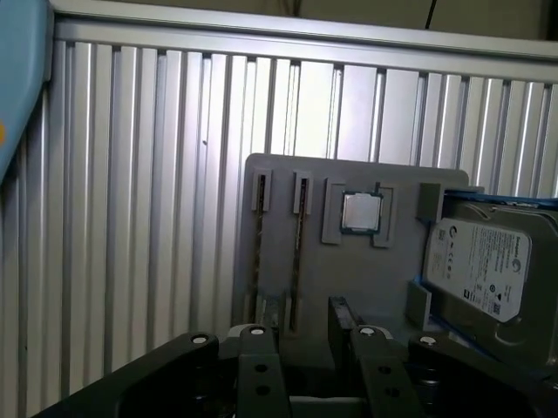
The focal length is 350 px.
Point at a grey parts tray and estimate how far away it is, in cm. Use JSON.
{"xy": [299, 260], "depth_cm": 31.4}
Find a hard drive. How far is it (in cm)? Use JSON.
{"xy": [491, 257], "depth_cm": 23.0}
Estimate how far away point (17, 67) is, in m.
0.27
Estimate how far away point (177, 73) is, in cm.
30.6
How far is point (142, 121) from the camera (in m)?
0.31
